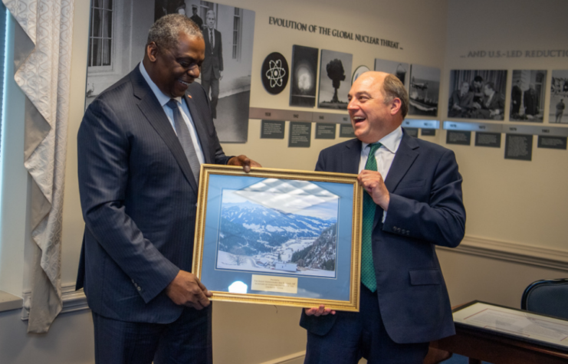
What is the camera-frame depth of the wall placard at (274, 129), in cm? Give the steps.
Opposite edges: (260, 129), (284, 129)
True size across the line of sight ≈ 19.5 cm
Apparent size = 284 - 260 = 24 px
Focal length ≈ 500 px
Distance from the camera = focal length · true size / apparent size = 500 · 19.5 / 24 = 406.2 cm
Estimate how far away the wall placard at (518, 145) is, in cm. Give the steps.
Opposite edges: (505, 147), (532, 147)
True size across the line of sight ≈ 28.4 cm
Apparent size = 532 - 505 = 27 px
Distance from the camera = focal length · true size / apparent size = 500 · 28.4 / 27 = 525.9 cm
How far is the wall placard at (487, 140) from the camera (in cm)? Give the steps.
Opposite edges: (475, 139), (500, 140)
True size across the line of sight ≈ 27.5 cm
Apparent size = √((500 - 475)² + (140 - 139)²) = 25 px
Distance from the camera = focal length · true size / apparent size = 500 · 27.5 / 25 = 550.0 cm
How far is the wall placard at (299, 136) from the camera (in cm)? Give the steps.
Opposite edges: (299, 122), (299, 147)
True size across the line of sight ≈ 21.8 cm
Apparent size = 147 - 122 = 25 px
Distance from the camera = focal length · true size / apparent size = 500 · 21.8 / 25 = 436.0 cm
